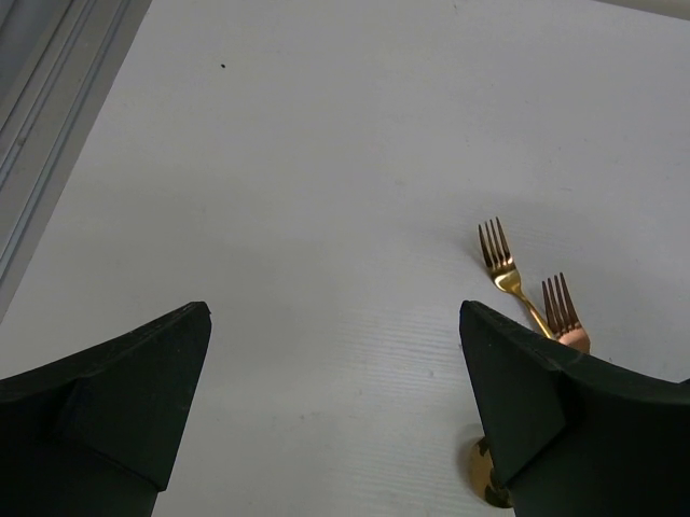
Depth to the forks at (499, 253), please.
12.8 inches

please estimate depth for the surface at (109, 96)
13.5 inches

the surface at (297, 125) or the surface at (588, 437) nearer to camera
the surface at (588, 437)

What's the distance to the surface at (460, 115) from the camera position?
15.1 inches

